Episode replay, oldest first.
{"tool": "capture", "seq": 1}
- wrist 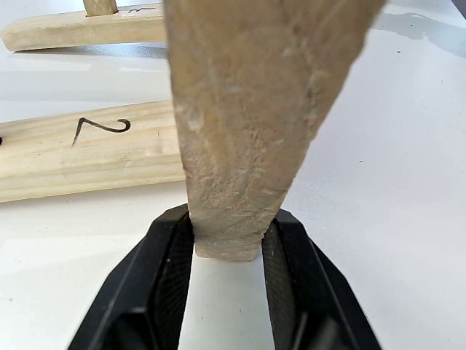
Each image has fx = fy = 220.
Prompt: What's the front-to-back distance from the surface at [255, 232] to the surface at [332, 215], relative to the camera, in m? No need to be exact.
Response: 0.04m

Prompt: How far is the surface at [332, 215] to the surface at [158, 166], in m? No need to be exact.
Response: 0.09m

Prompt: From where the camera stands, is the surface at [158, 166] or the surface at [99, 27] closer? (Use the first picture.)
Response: the surface at [158, 166]

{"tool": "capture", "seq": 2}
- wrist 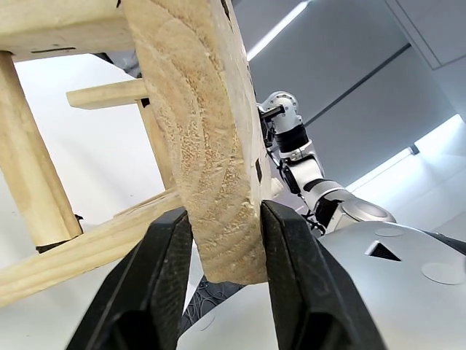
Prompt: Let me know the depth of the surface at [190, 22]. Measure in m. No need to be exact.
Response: 0.07m

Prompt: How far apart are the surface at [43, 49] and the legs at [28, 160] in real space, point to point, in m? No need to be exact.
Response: 0.06m

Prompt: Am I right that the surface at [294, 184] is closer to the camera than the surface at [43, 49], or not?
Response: no

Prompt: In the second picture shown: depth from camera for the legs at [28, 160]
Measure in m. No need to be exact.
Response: 0.12m

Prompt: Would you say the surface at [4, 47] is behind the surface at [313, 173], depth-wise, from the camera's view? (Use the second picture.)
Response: no

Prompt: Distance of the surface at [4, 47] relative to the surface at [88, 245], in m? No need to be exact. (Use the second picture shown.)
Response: 0.11m

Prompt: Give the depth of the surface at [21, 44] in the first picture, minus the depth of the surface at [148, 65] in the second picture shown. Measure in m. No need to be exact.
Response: 0.13m

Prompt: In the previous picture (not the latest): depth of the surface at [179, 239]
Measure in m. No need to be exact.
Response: 0.07m

